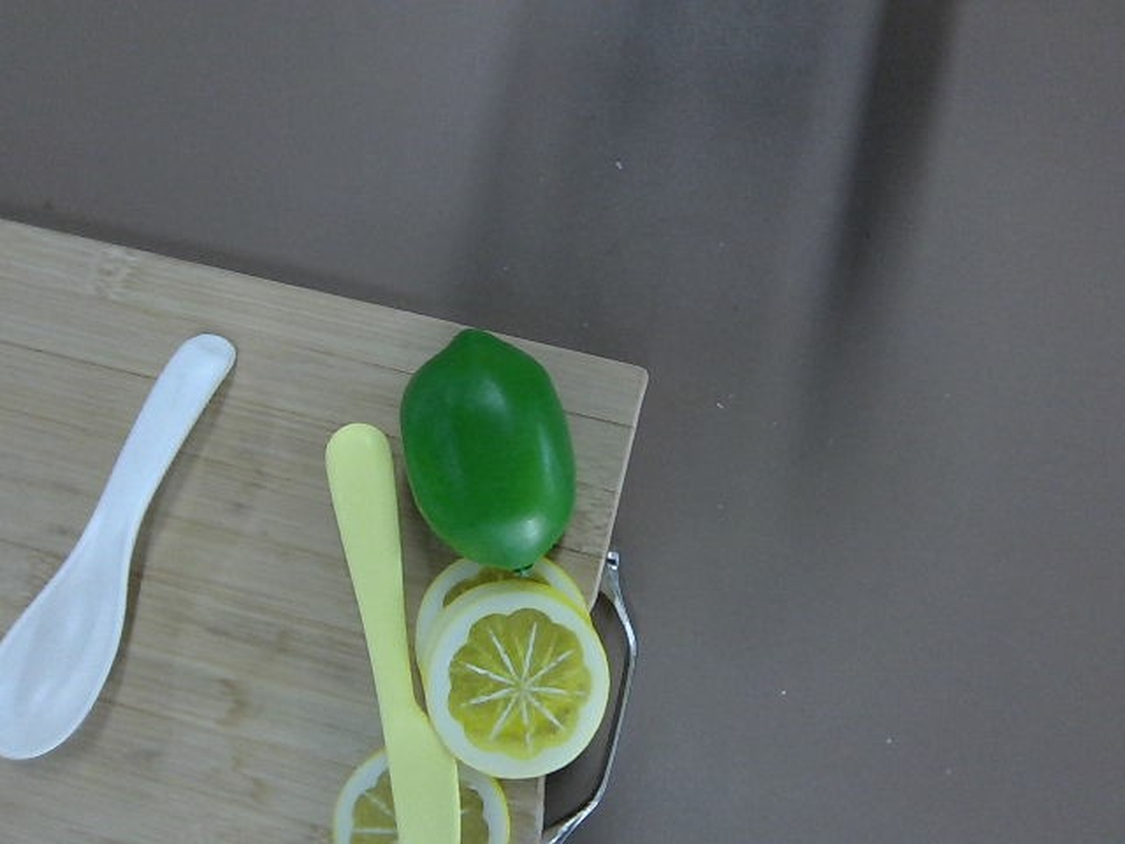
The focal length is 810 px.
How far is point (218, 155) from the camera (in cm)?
28.6
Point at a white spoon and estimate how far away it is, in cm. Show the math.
Pixel: (60, 646)
Edges: (9, 757), (201, 334)
Span in pixels = sqrt((201 - 9)**2 + (757 - 334)**2) = 465 px
True span ~ 14.5 cm
Depth = focal length * true span / span in pixels = 810 * 14.5 / 465 = 25.3 cm
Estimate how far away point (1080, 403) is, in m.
0.267
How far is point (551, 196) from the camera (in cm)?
27.9
